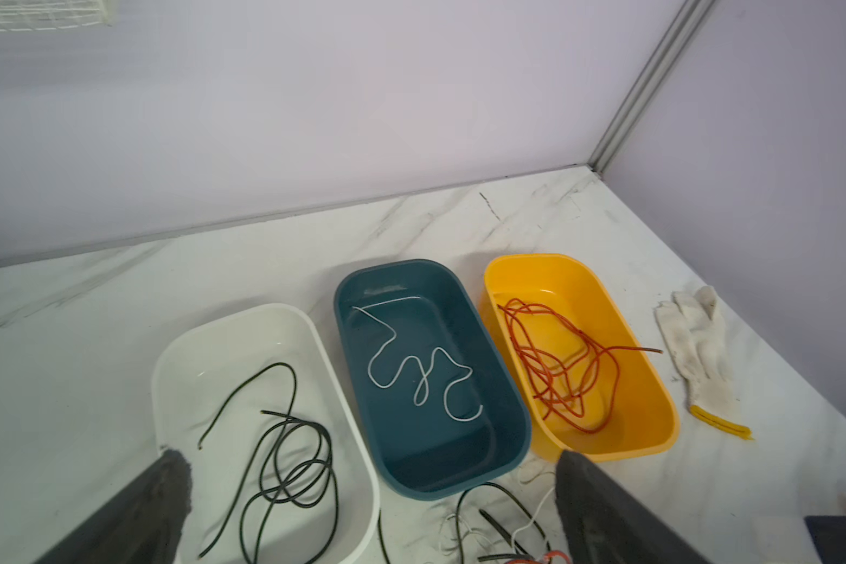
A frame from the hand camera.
How far ahead of the fingertips is the white bin at [226, 385], measured along the gripper's pointing direction?
10.0 inches
left or right for the white bin at [226, 385]
Left
